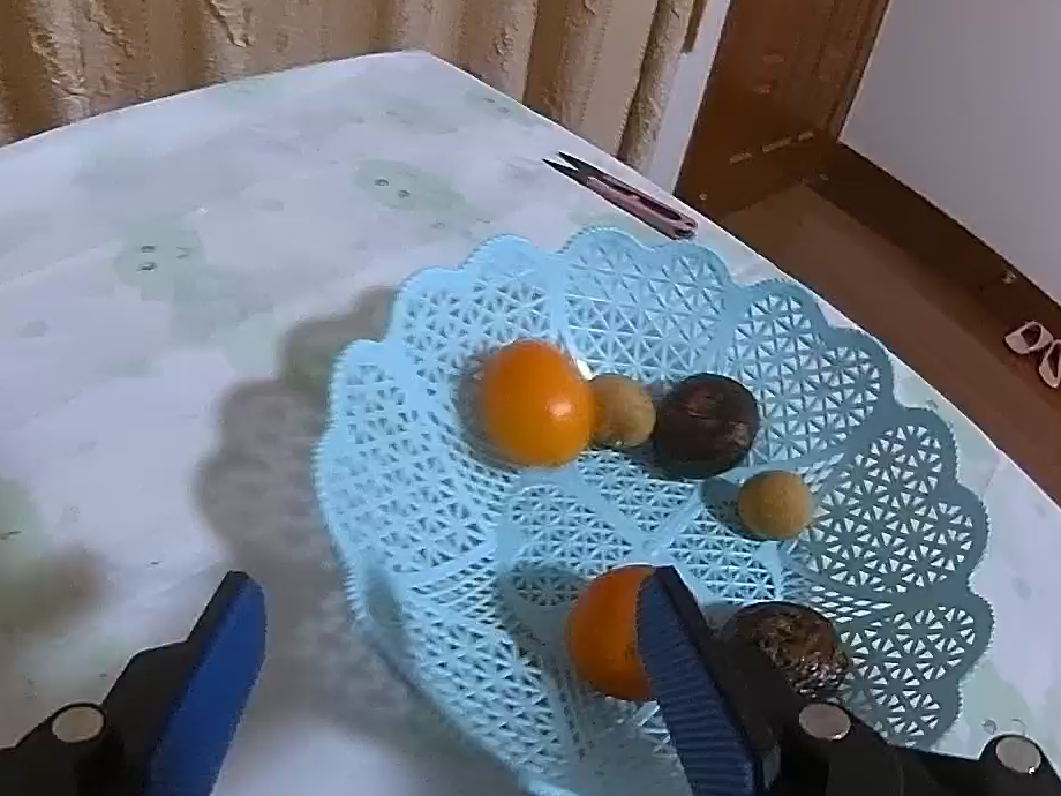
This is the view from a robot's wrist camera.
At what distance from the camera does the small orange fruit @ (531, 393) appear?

23.7 cm.

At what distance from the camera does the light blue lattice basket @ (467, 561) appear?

21.6 cm.

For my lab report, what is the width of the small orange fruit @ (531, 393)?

4.0 cm.

